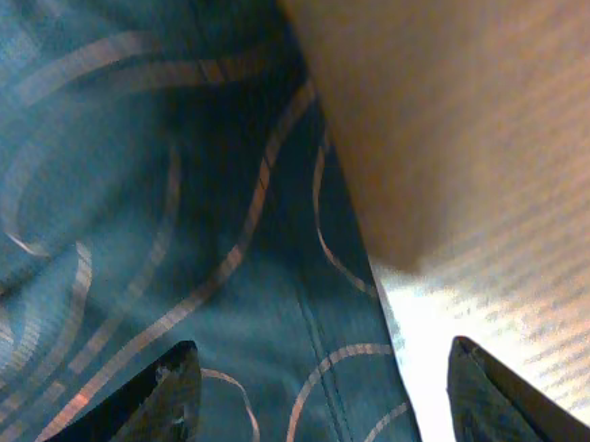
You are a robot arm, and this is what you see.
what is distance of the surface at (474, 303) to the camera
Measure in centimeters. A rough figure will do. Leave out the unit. 11
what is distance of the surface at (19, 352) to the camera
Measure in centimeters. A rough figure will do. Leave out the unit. 13
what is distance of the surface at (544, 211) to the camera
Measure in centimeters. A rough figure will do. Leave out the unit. 11
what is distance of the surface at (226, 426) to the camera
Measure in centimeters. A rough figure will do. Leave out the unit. 13
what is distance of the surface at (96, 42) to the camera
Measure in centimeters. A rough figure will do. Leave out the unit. 11
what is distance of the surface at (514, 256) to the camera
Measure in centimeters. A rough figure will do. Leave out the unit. 11
